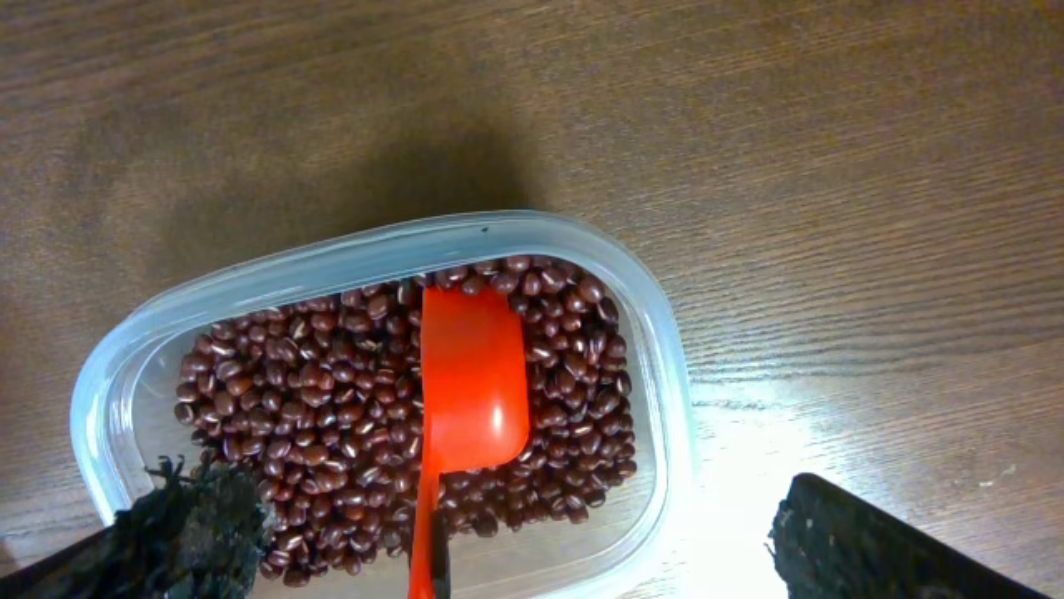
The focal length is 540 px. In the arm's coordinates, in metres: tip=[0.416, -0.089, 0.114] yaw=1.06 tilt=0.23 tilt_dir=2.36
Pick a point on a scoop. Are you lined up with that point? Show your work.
Scoop: at (474, 388)
Where the gripper would land: (515, 378)
Gap right in the image ≈ -0.011 m
Gap up in the image ≈ -0.001 m
Image right, in the arm's axes = (cos(yaw), sin(yaw)) = (cos(1.06), sin(1.06)) = (0.489, 0.872)
Image up, in the arm's axes = (-sin(yaw), cos(yaw)) = (-0.872, 0.489)
Move = gap right · image right + gap up · image up = -0.011 · (0.489, 0.872) + (-0.001) · (-0.872, 0.489) = (-0.005, -0.010) m
Goal = tip + move = (0.416, -0.089) + (-0.005, -0.010) = (0.411, -0.099) m
Distance to move = √((-0.005)² + (-0.010)²) = 0.011 m
Lined up (within 0.02 m)? 0.011 < 0.02, so yes
